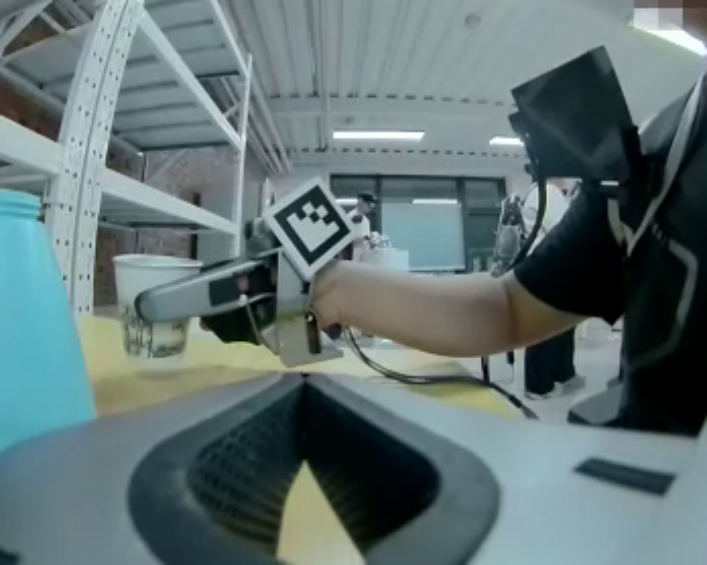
Prompt: Which one is less deep in the scene, the spot at pixel (462, 190) or the spot at pixel (250, 269)?
Response: The nearer to the camera, of the spot at pixel (462, 190) and the spot at pixel (250, 269), is the spot at pixel (250, 269).

Prompt: Which one is less deep in the scene, the spot at pixel (464, 82) or the spot at pixel (431, 204)?
Response: The nearer to the camera, of the spot at pixel (464, 82) and the spot at pixel (431, 204), is the spot at pixel (464, 82).

Prompt: Which one is less deep in the scene, the spot at pixel (478, 196) or the spot at pixel (484, 332)?
Response: The nearer to the camera, of the spot at pixel (478, 196) and the spot at pixel (484, 332), is the spot at pixel (484, 332).

Prompt: From this vantage point, how far off is the spot at pixel (346, 82)?
Response: The spot at pixel (346, 82) lies at roughly 2.95 m from the camera.

Prompt: In three-dimensional space, how far apart are the spot at pixel (478, 196) and the spot at pixel (464, 82)?
Response: As the crow flies, the spot at pixel (478, 196) to the spot at pixel (464, 82) is 2.09 m.

